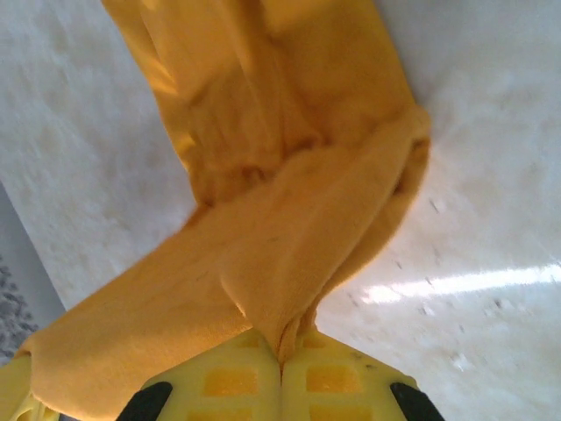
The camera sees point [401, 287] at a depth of 10 inches.
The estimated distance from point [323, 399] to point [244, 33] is 9 inches.
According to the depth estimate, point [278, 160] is 10 inches from the camera.
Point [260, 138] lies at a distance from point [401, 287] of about 6 inches.
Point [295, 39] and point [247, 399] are 8 inches apart.
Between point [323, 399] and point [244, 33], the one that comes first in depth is point [323, 399].
